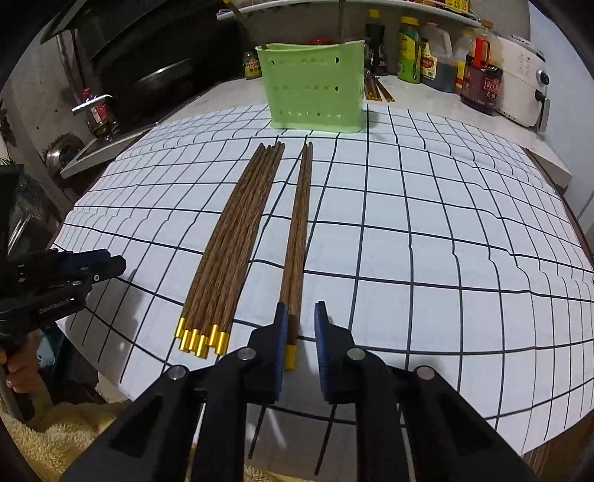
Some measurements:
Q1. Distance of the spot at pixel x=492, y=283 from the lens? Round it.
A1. 13 centimeters

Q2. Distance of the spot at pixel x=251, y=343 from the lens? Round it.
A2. 9 centimeters

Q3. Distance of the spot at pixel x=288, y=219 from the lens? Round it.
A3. 19 centimeters

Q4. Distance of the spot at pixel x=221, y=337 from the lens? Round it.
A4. 13 centimeters

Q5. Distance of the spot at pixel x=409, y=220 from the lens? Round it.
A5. 18 centimeters

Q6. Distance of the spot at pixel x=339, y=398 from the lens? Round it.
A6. 6 centimeters

